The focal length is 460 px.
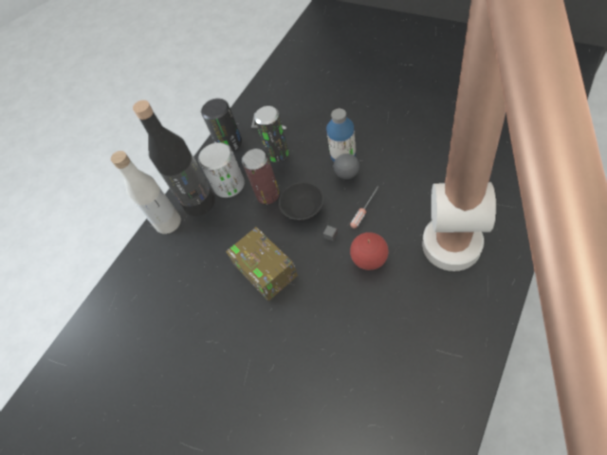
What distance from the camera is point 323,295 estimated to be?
0.90 m

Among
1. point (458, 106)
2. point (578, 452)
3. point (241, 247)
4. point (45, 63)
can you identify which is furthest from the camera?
point (45, 63)

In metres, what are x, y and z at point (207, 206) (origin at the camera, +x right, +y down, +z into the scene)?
(-0.215, -0.048, 1.028)

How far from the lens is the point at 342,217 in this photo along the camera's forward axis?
3.221 feet

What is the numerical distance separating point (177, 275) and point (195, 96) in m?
1.40

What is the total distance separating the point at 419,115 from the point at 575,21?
0.44m

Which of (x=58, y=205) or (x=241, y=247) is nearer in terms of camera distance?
(x=241, y=247)

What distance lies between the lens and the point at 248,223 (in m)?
1.01

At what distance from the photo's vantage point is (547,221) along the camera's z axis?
37.3 centimetres

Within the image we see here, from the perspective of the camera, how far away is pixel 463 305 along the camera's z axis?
84.6cm

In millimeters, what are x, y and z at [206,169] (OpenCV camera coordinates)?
(-204, -123, 968)

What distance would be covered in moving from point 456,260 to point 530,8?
514mm

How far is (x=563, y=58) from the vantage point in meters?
0.40

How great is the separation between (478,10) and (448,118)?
22.86 inches

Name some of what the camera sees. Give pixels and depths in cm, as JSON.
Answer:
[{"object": "can", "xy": [221, 170], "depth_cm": 96.9}, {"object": "bottle", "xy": [340, 135], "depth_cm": 97.5}]

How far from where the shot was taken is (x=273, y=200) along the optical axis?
1.02m

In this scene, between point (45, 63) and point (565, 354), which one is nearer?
point (565, 354)

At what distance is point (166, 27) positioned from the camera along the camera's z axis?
8.091 feet
